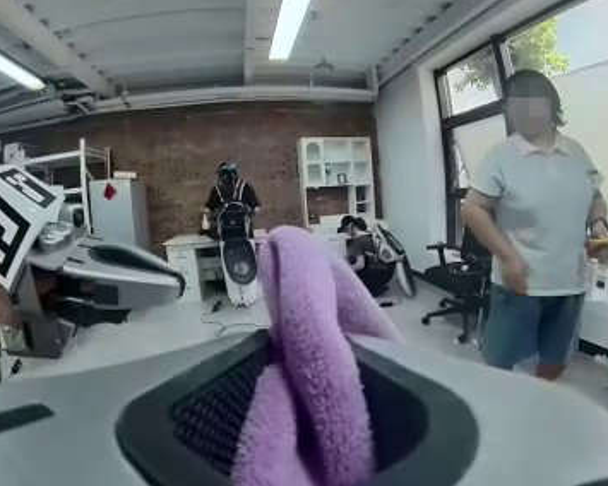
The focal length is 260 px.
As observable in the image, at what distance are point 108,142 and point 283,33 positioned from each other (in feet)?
9.691

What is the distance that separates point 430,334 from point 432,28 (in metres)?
3.044

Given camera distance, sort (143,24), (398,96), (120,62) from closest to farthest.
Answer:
(143,24) → (120,62) → (398,96)

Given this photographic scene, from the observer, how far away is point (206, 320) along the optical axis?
2583mm

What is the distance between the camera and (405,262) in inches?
104.39

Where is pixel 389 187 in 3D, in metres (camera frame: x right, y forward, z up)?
(1.277, 3.640, 0.807)

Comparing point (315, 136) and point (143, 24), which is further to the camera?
point (315, 136)

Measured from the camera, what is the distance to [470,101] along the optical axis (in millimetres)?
2344

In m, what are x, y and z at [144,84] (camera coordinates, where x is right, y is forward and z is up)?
(-2.348, 2.933, 2.248)

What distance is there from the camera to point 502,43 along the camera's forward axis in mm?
1660

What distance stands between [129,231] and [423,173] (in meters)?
3.624

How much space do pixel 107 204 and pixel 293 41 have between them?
2727 millimetres

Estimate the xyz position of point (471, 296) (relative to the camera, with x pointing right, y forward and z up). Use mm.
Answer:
(1468, 2047, -508)

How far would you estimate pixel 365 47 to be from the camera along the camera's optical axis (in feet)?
8.416

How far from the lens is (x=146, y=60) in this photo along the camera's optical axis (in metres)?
2.330

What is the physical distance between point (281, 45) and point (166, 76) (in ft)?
6.512

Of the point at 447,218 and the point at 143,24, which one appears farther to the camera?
the point at 447,218

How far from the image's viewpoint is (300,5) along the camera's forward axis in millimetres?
1384

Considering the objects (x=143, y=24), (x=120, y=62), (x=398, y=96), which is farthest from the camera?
(x=398, y=96)

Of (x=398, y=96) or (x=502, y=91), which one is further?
(x=398, y=96)

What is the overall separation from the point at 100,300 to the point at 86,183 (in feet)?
11.248

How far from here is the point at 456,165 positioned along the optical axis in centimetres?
276.5

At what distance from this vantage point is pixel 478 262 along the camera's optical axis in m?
2.031
